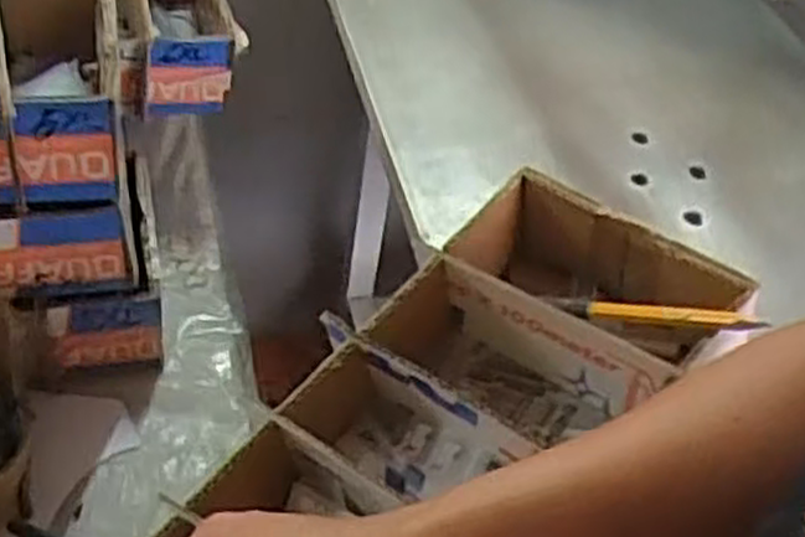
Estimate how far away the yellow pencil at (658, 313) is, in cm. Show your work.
Edge pixels: (558, 307), (767, 323)
Real size parallel to the image plane ≈ 11.0 cm
Apparent size = √((767 - 558)² + (323 - 307)²) = 210 px
Focal length ≈ 970 px
Distance from the camera = focal length × real size / apparent size = 970 × 11.0 / 210 = 50.8 cm
